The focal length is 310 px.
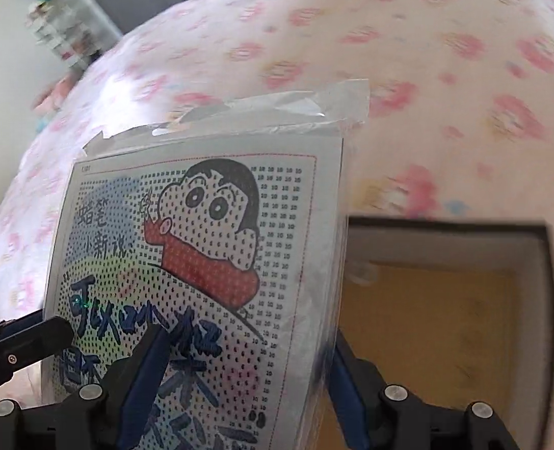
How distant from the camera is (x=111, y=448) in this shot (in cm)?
5.5

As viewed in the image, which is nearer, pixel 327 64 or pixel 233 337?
pixel 233 337

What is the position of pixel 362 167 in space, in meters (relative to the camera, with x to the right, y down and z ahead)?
(0.104, -0.070, 0.366)

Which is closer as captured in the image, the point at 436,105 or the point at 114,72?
the point at 436,105

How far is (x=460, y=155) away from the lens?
31.7cm

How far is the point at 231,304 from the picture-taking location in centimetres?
11.6

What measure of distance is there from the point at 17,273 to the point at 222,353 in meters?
0.757

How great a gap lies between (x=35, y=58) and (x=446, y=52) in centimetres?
256.3

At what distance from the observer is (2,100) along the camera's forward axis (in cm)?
144.6

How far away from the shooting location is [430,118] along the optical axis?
14.09 inches

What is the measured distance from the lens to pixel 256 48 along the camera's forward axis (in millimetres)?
618

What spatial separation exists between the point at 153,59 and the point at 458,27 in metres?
0.804

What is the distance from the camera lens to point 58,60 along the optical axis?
5.750 ft

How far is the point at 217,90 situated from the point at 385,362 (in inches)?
21.72

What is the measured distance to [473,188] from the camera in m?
0.294

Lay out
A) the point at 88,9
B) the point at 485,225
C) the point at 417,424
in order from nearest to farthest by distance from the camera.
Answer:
the point at 417,424
the point at 485,225
the point at 88,9

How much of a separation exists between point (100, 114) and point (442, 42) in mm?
796

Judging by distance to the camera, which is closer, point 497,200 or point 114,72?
point 497,200

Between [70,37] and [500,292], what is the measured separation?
9.311 ft

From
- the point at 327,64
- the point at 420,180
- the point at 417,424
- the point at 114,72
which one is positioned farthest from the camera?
the point at 114,72

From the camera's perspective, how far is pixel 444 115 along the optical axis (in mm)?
349

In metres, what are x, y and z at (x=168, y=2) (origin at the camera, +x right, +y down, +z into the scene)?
(-0.661, -1.502, 1.614)

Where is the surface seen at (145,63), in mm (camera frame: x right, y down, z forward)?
(-381, -499, 803)
